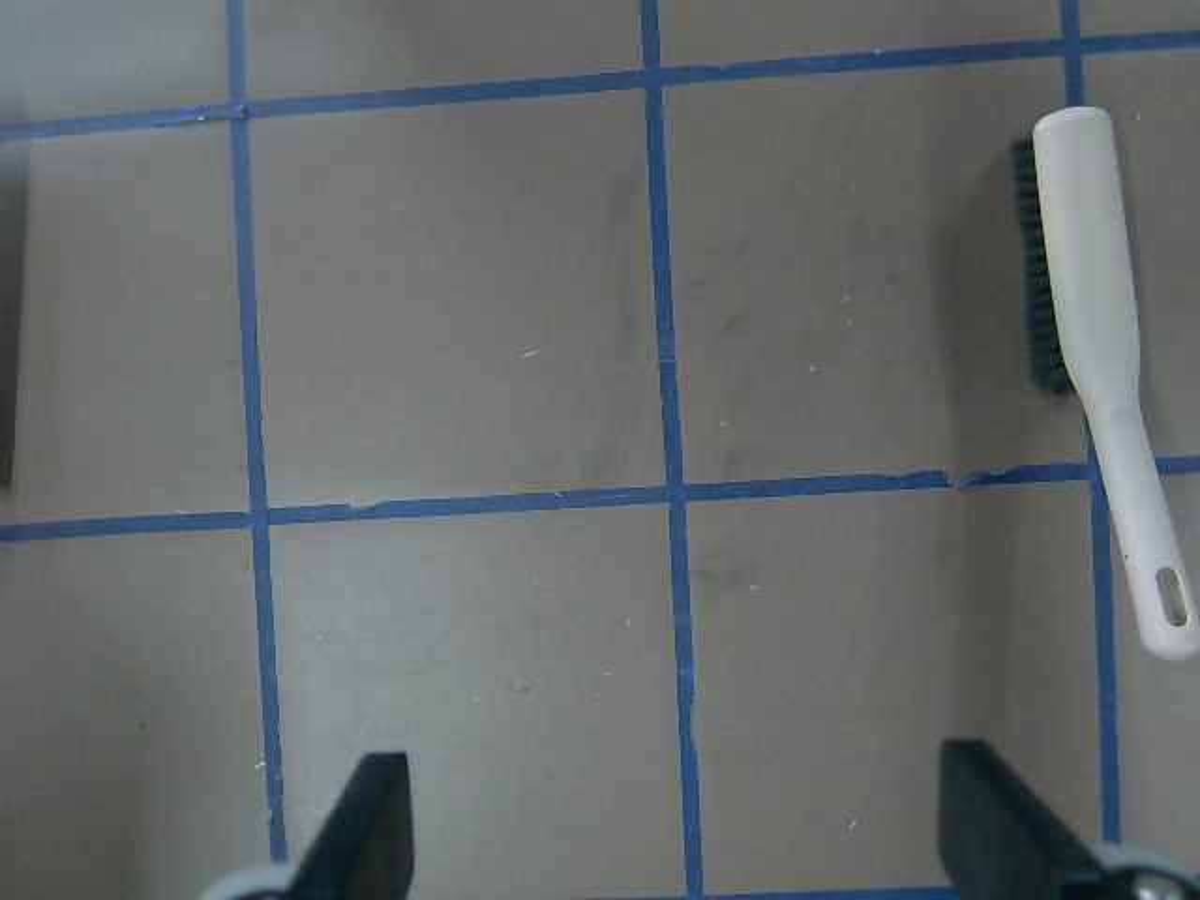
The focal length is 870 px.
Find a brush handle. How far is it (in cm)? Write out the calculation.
Location: (1073, 139)
Endpoints: (1064, 111), (1160, 656)
Span in the image = sqrt((1160 - 1064)^2 + (656 - 111)^2) = 553 px
Real span ≈ 26.9 cm
Distance = focal length * real span / span in the image = 870 * 26.9 / 553 = 42.3 cm
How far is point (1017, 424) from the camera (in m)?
0.49
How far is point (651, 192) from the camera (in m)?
0.49
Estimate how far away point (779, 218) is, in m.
0.49
